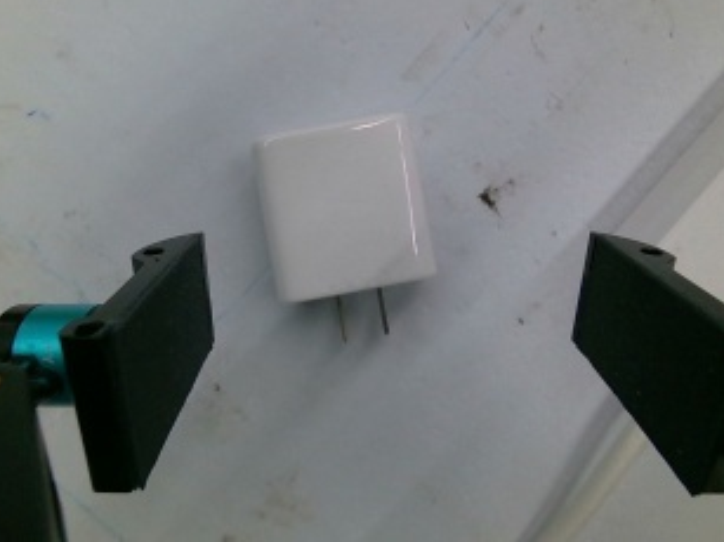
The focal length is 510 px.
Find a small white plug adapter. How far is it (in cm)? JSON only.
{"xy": [345, 206], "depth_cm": 14.4}
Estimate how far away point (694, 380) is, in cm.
7.6
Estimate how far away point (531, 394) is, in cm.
17.4
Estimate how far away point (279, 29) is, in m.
0.171
